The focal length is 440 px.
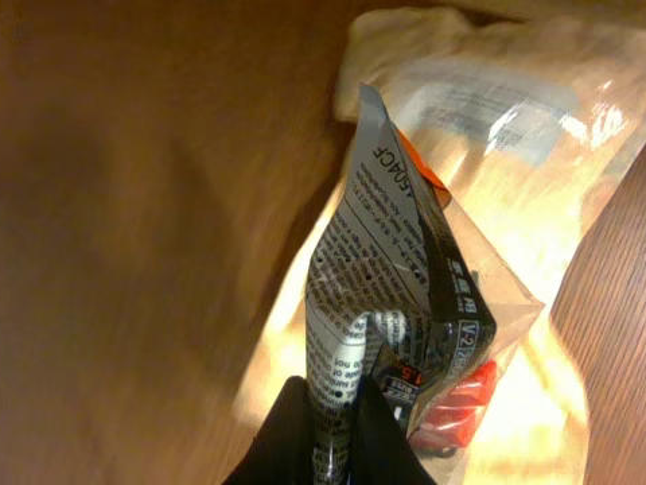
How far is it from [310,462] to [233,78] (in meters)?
0.220

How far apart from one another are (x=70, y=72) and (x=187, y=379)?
20.1 centimetres

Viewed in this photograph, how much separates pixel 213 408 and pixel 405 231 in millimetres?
210

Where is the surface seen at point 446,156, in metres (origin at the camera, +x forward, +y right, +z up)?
(0.192, 0.055, 0.038)

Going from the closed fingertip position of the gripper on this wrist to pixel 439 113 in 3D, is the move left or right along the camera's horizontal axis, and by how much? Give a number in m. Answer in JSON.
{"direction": "right", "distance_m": 0.051}

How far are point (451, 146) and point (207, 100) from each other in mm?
142

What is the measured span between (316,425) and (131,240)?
21.9 centimetres

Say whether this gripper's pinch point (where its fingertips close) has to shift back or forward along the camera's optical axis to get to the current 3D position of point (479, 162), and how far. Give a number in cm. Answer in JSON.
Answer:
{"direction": "forward", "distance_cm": 9.4}

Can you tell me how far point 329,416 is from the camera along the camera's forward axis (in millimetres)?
80

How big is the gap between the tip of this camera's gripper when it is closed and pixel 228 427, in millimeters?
183

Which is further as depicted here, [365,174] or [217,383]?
[217,383]

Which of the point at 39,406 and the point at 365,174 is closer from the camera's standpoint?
the point at 365,174

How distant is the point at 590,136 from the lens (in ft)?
0.601

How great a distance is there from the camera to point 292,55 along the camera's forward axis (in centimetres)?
23.9

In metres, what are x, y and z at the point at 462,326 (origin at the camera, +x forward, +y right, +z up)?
(0.084, 0.027, -0.016)

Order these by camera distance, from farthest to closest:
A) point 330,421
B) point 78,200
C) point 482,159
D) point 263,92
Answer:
point 78,200 → point 263,92 → point 482,159 → point 330,421

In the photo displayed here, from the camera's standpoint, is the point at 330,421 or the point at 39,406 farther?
the point at 39,406

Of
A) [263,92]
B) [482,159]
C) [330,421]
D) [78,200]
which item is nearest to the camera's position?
[330,421]

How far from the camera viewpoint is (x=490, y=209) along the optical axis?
0.626ft

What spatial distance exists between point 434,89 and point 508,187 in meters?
0.055

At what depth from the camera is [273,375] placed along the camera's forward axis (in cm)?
24.2

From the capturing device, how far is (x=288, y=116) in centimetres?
24.1

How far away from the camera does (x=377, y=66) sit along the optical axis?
0.713 ft

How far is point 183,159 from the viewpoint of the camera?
0.836ft

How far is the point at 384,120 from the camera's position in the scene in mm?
89

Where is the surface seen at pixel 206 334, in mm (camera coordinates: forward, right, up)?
(255, -67, -53)

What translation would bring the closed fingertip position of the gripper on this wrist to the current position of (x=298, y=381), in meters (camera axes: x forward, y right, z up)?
(-0.006, -0.007, 0.006)
